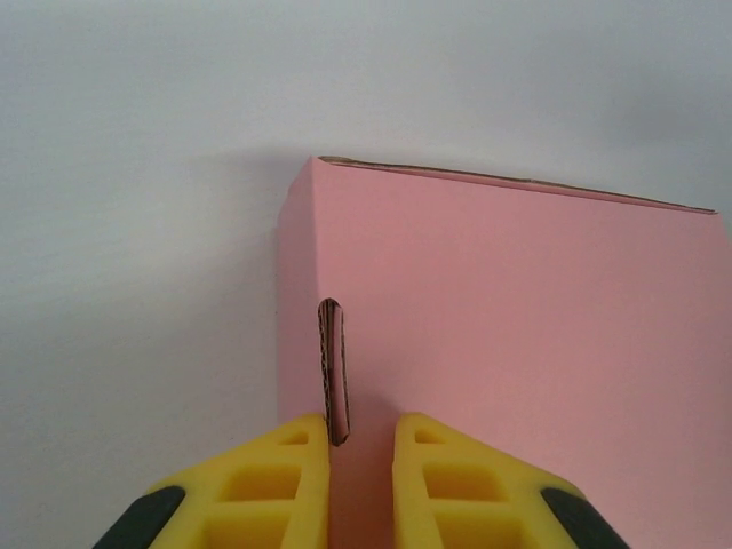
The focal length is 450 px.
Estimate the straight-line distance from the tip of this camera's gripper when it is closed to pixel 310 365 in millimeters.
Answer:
21

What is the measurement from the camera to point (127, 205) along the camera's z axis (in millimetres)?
125

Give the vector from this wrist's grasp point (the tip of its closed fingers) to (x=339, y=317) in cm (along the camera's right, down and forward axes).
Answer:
(-0.7, -2.5, 0.2)

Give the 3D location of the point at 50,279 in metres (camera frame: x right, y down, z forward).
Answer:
(-0.078, 0.001, 0.112)

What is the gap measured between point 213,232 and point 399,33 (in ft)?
0.401

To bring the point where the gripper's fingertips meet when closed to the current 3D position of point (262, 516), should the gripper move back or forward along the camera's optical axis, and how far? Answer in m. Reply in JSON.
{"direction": "back", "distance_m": 0.035}

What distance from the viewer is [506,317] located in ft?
0.373

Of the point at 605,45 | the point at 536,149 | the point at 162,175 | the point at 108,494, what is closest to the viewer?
the point at 108,494

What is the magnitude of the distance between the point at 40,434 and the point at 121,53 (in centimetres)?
11.2

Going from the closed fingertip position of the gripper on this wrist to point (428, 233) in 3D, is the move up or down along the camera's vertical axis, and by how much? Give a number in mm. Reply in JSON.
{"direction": "up", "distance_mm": 45}

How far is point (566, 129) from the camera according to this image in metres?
0.213

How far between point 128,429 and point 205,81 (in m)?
0.108

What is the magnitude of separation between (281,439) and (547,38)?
0.792 ft

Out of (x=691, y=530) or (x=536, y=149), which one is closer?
(x=691, y=530)

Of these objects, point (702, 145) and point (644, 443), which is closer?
point (644, 443)

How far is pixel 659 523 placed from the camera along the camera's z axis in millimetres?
116

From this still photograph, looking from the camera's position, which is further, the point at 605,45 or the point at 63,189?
the point at 605,45

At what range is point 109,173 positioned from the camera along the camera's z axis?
0.126 meters

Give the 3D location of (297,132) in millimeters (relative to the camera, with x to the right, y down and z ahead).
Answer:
(-22, -49, 154)

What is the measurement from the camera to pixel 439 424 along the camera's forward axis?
8.6 cm

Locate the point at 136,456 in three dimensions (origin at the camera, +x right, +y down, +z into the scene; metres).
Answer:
(-0.054, 0.044, 0.107)

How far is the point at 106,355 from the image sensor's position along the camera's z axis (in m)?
0.112

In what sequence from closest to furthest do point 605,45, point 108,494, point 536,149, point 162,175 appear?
point 108,494
point 162,175
point 536,149
point 605,45

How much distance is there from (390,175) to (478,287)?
3.6 cm

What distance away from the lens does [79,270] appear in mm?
115

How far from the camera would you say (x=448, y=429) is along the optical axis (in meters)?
0.083

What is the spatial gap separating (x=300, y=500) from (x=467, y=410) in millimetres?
52
